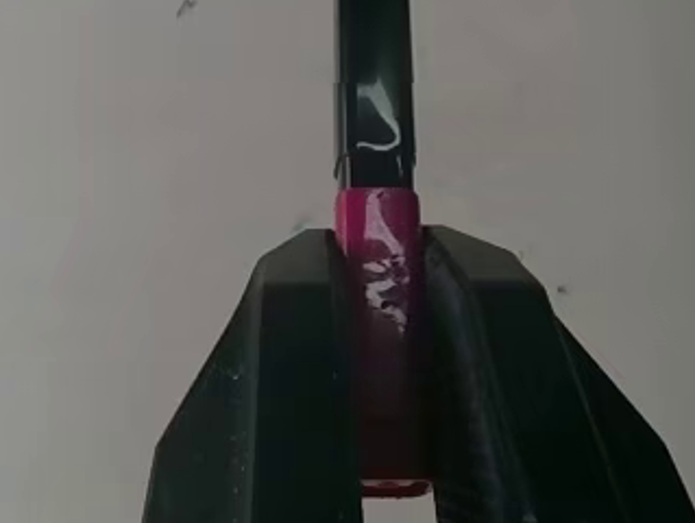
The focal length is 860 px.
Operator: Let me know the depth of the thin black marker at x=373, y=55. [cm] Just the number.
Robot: 9.8
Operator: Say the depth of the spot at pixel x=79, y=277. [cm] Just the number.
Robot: 17.5
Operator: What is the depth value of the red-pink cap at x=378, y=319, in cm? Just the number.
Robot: 9.0
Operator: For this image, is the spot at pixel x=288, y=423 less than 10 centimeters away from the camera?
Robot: yep
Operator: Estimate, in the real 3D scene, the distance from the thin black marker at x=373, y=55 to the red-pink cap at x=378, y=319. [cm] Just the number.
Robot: 3.1
